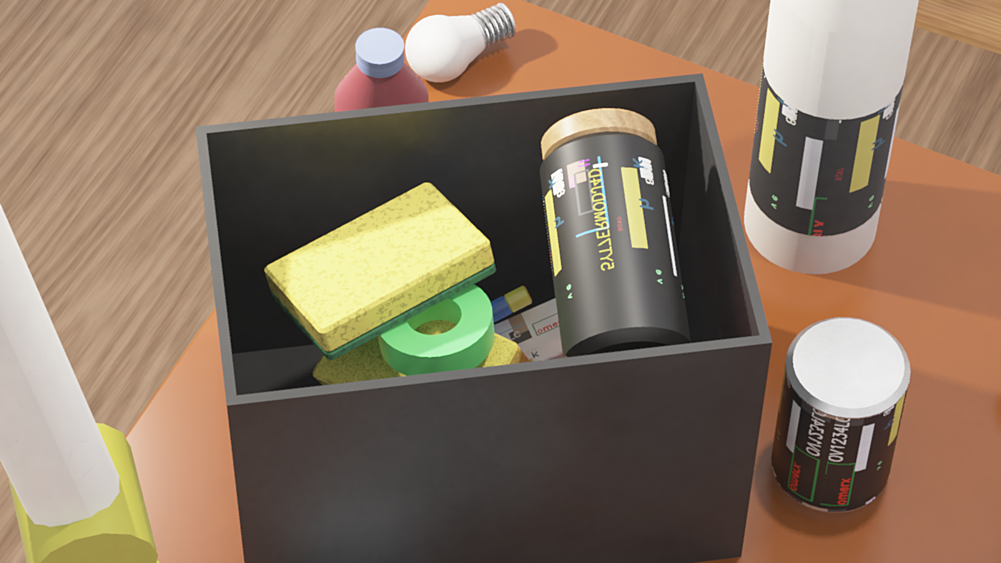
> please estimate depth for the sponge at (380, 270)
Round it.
5 ft
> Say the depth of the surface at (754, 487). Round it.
6 ft
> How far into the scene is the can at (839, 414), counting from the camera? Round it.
6 ft
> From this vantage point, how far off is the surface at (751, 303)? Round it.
5 ft
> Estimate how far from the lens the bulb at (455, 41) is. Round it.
6 ft
